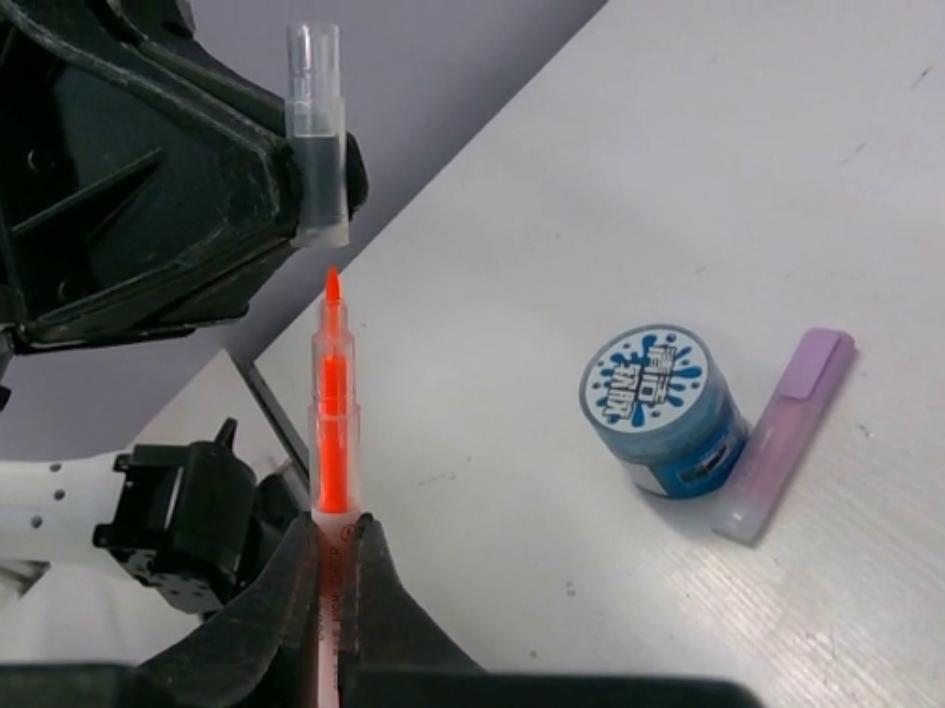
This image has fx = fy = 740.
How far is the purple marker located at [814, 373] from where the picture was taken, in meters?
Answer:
0.357 m.
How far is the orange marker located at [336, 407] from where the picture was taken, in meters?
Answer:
0.132 m.
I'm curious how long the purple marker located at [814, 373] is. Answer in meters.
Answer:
0.115 m.
